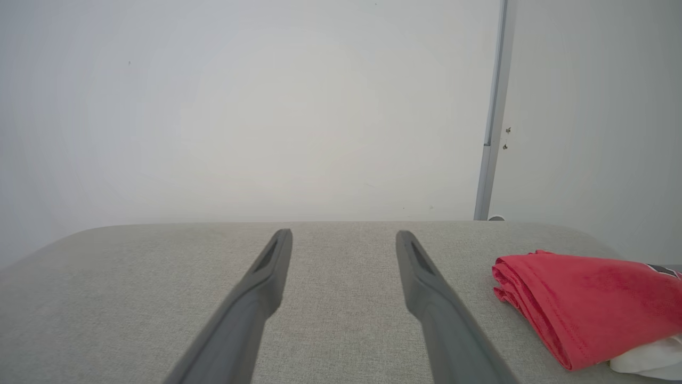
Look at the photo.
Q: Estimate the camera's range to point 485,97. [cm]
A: 53.0 cm
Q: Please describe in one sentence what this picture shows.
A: Two dark gripper fingers extend over a grey surface in front of a pale wall, with folded red fabric and some white material lying at the right.
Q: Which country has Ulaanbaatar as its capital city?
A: Mongolia
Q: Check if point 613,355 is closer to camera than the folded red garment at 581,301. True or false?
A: true
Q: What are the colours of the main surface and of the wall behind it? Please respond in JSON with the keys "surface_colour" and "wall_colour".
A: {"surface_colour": "grey", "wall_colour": "white"}
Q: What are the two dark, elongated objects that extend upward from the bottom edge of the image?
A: Gripper fingers
